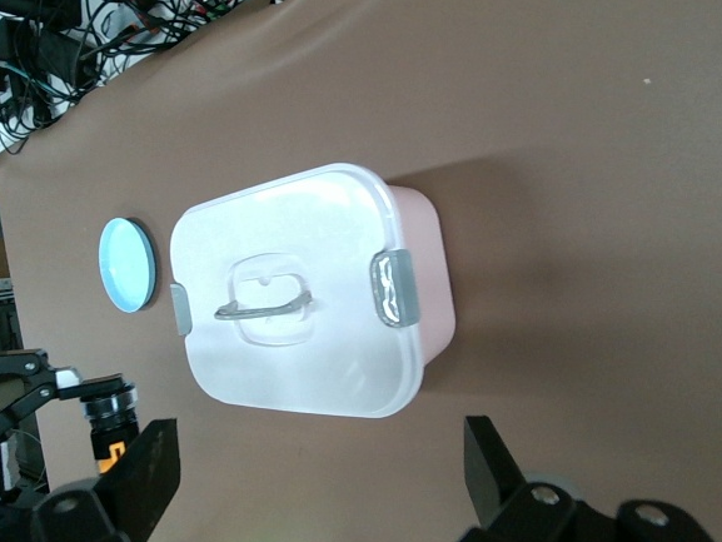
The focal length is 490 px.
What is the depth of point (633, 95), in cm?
42.5
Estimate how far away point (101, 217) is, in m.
1.01
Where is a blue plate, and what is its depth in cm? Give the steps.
Location: (127, 253)
Endpoints: (127, 219), (127, 312)
Size in pixels = 312 − 219 = 93 px
True size ≈ 18.8 cm
Depth = focal length × true size ÷ size in pixels = 490 × 18.8 ÷ 93 = 99.1 cm
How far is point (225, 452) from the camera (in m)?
0.84
